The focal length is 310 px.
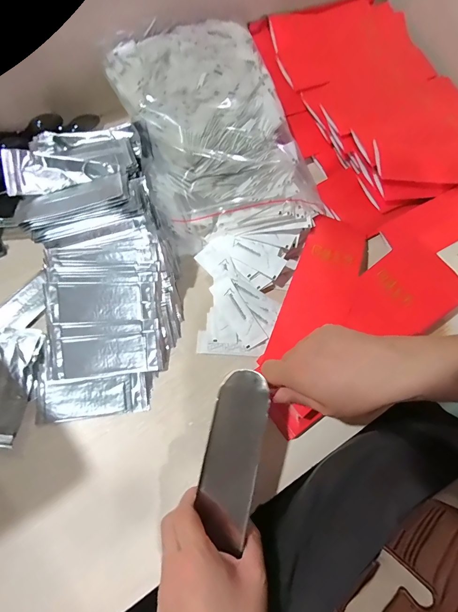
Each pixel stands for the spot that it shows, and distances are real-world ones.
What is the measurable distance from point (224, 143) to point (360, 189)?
0.224m

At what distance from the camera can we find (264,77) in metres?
0.463

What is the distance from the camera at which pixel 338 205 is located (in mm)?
479

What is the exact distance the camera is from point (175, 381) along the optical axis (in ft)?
1.228

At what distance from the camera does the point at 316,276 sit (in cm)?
38.5

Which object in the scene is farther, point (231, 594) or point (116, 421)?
point (116, 421)

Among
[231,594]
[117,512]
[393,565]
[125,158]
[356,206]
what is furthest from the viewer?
[356,206]

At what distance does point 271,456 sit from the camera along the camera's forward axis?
1.152ft

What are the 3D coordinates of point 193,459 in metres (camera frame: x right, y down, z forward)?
(-0.039, 0.170, 0.347)

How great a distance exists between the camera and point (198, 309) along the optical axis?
0.416m

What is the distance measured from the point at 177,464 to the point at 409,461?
0.763 feet

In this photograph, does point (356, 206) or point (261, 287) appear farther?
point (356, 206)

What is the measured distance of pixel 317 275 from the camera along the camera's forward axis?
38.5 centimetres

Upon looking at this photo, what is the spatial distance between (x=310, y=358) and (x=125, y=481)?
0.240 meters

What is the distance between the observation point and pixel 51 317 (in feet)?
1.152

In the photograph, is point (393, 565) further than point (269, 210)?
No

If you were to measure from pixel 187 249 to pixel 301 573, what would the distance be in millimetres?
369

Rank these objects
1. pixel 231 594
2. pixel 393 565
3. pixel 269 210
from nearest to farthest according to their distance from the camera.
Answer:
pixel 393 565 < pixel 231 594 < pixel 269 210

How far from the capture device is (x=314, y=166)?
0.508 metres

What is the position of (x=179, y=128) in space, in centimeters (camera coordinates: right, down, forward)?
(-6.4, -22.8, 40.0)

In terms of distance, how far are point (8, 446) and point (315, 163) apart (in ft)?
1.850

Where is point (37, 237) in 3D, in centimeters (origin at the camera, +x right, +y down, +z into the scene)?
(-21.2, -7.6, 34.4)

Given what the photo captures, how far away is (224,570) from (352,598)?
0.339 feet
